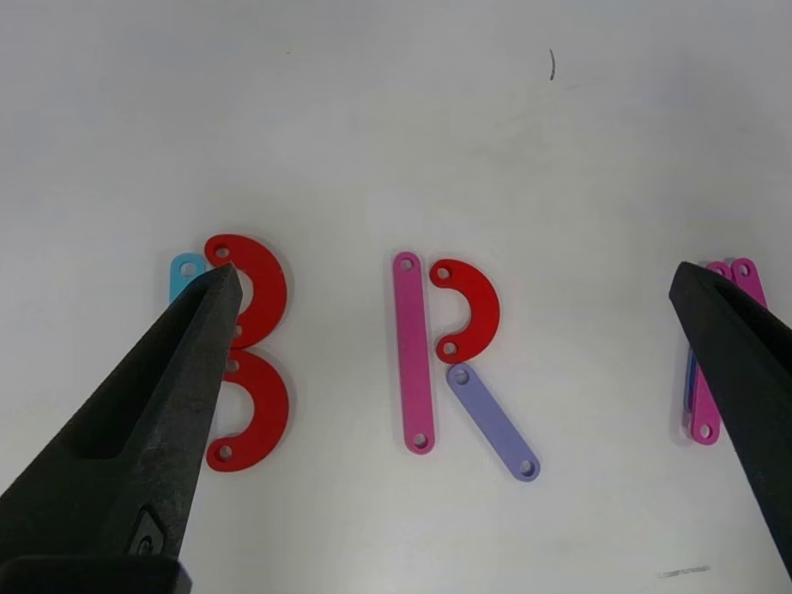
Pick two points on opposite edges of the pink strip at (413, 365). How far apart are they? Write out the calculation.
True size ~ 13.0 cm
Edges: (406, 251), (420, 453)
Size in pixels = sqrt((420 - 406)**2 + (453 - 251)**2) = 202 px
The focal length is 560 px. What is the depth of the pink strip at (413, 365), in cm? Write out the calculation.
Depth = focal length * true size / size in pixels = 560 * 13.0 / 202 = 36.0 cm
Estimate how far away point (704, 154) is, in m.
0.429
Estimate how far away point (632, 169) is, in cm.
41.5
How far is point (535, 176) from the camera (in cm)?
39.9
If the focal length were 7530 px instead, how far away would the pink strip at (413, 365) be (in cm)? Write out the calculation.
Depth = focal length * true size / size in pixels = 7530 * 13.0 / 202 = 484.6 cm
